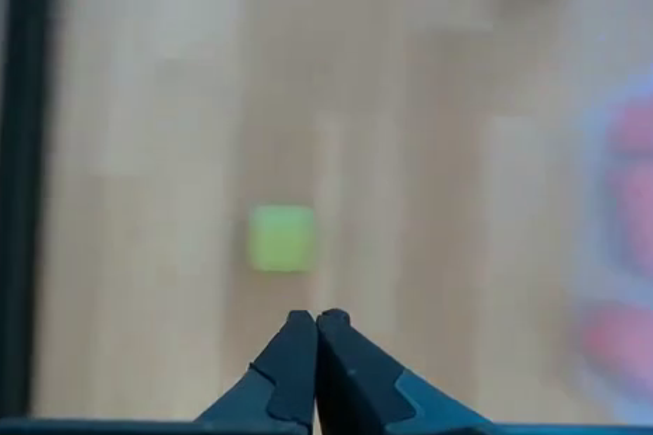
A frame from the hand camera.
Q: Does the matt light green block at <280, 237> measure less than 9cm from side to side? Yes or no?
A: yes
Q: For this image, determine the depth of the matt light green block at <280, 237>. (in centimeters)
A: Close to 25.0cm.
